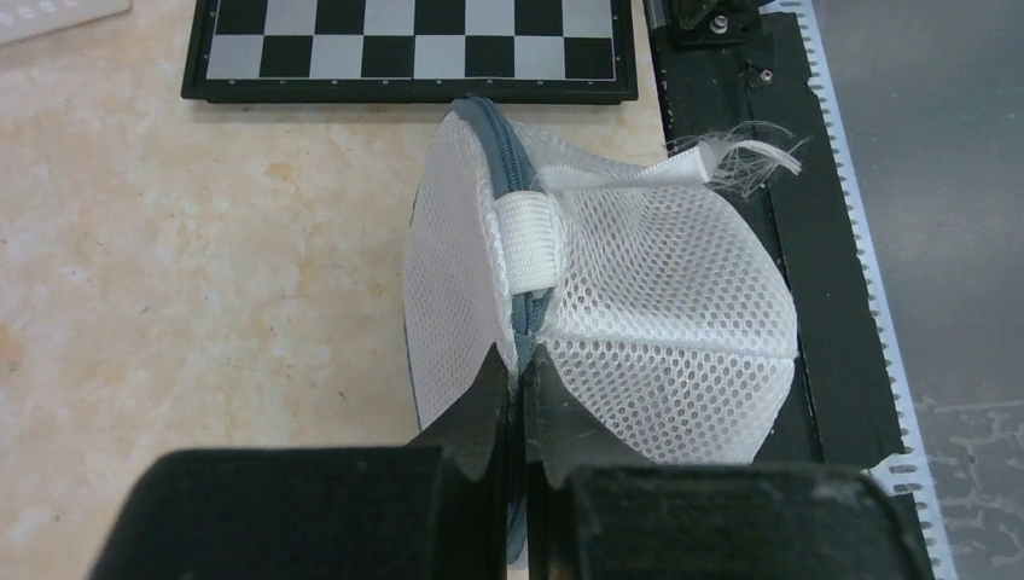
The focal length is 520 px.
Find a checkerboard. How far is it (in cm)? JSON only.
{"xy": [279, 51], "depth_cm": 36.7}
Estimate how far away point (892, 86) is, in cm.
39.3
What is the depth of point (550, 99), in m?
0.37
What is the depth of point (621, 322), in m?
0.16
